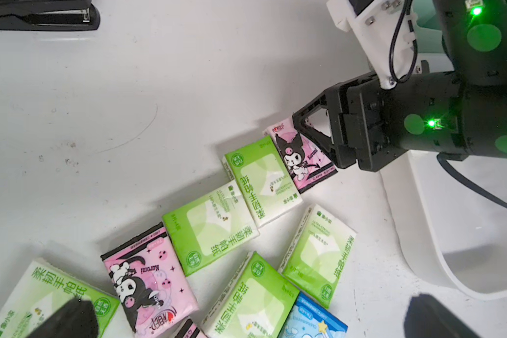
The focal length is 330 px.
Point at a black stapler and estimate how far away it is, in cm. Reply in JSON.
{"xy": [48, 3], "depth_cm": 31.5}
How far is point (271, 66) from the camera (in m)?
0.405
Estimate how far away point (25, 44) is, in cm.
33.3
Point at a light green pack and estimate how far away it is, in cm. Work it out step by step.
Location: (319, 250)
Edge pixels: (303, 289), (335, 217)
Size in the image = √((335 − 303)² + (289 − 217)²) = 79 px
Actual size ≈ 7.0 cm
Depth = focal length × actual size / size in the image = 330 × 7.0 / 79 = 29.2 cm
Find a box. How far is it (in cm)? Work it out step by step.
Location: (247, 316)
Edge pixels: (222, 293), (279, 332)
Size in the image = √((279 − 222)² + (332 − 293)²) = 69 px
Actual size ≈ 5.6 cm
Depth = focal length × actual size / size in the image = 330 × 5.6 / 69 = 26.8 cm
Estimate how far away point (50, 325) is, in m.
0.080
